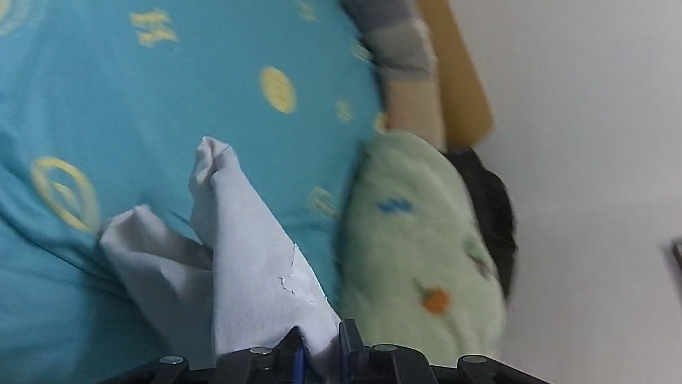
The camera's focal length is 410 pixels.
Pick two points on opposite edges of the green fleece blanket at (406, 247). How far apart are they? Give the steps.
Physical size: about 24.1 cm
Edge pixels: (342, 245), (487, 250)
Size in pixels = sqrt((487 - 342)^2 + (250 - 245)^2) = 145 px
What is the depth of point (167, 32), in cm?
38.3
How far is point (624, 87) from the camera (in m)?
1.003
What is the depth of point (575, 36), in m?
0.987
